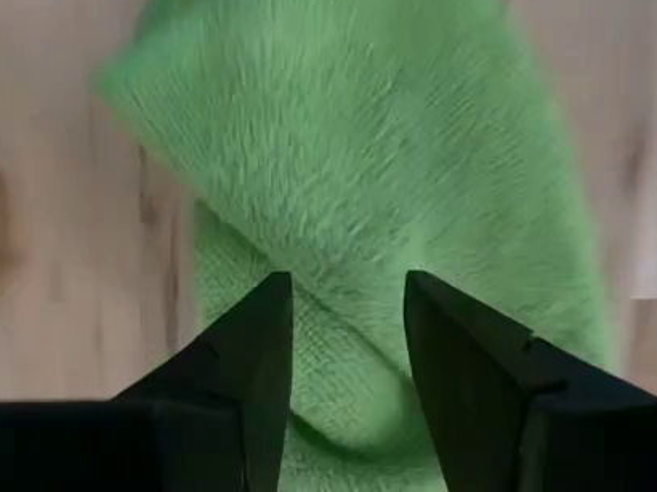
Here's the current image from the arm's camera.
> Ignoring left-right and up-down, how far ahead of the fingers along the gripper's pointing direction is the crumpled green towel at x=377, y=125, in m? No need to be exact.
Something like 0.03 m.
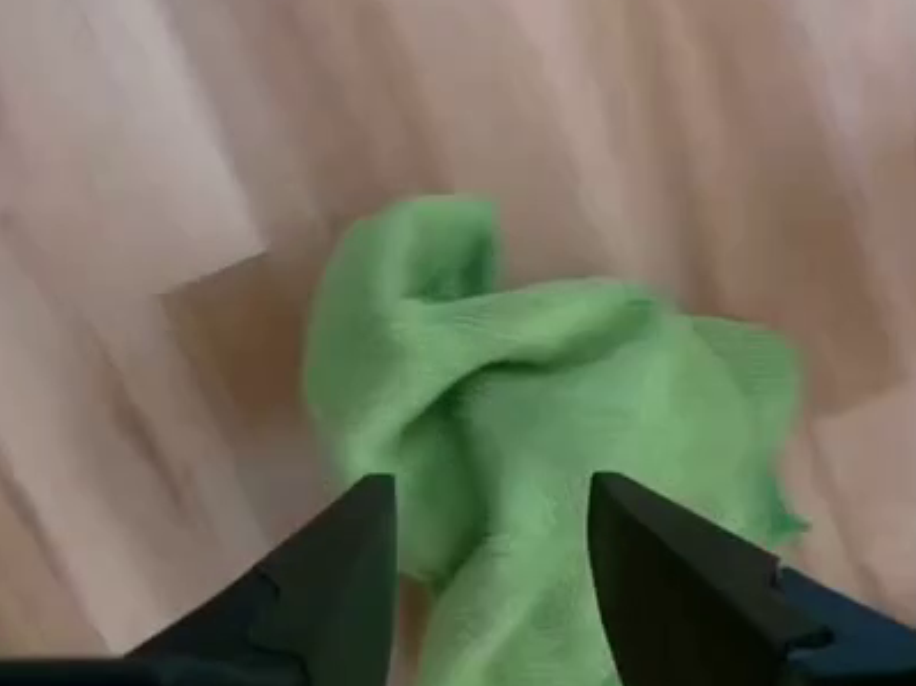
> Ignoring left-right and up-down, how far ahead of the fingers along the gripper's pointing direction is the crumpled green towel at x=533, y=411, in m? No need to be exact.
Something like 0.06 m.
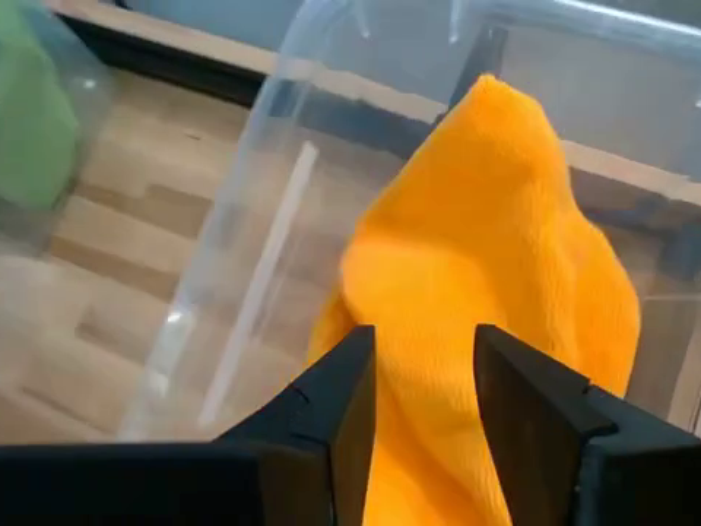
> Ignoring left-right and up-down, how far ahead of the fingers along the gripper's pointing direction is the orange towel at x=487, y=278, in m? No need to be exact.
Something like 0.07 m.
